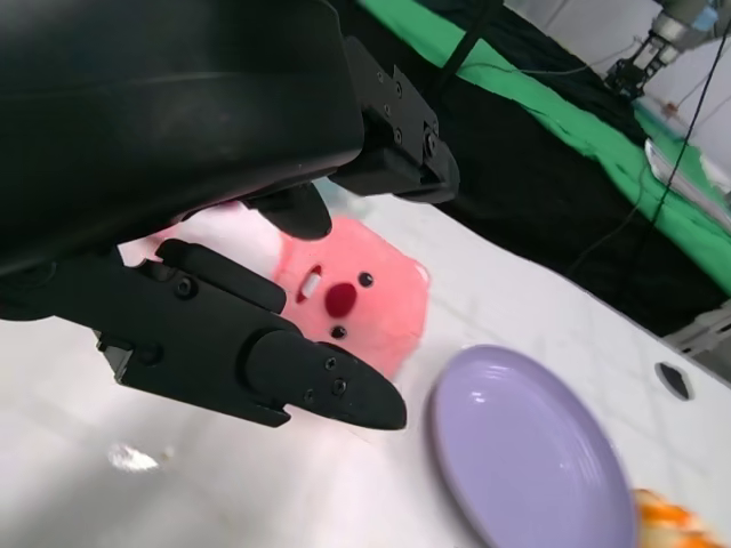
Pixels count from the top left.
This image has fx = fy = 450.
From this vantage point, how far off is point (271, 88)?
2.8 in
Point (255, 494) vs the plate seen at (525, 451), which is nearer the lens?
point (255, 494)
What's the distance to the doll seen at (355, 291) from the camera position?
10.6 in
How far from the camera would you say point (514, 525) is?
13.5 in
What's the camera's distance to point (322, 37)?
3.2 in
